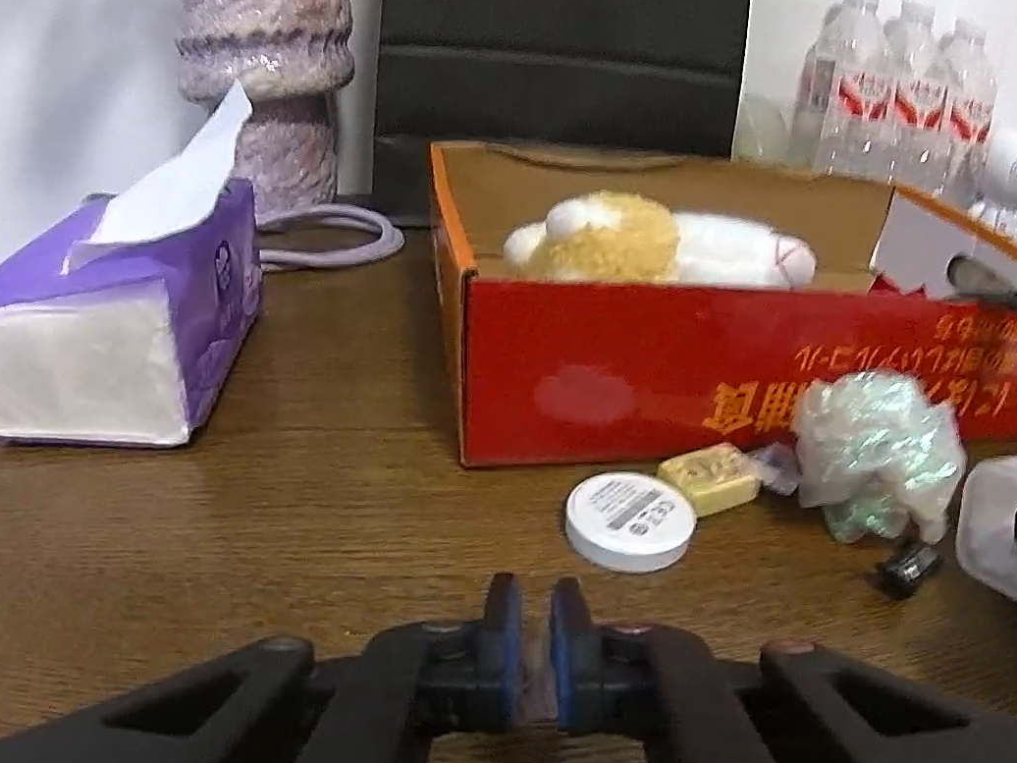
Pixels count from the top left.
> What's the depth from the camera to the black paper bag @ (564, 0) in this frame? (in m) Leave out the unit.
0.436
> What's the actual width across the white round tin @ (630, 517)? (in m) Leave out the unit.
0.040
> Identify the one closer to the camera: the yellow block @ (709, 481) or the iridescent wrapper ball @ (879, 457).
iridescent wrapper ball
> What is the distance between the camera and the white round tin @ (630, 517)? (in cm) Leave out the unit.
22.3
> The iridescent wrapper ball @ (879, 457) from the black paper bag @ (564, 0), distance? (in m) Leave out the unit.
0.380
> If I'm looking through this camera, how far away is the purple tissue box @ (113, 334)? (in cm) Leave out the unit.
22.1
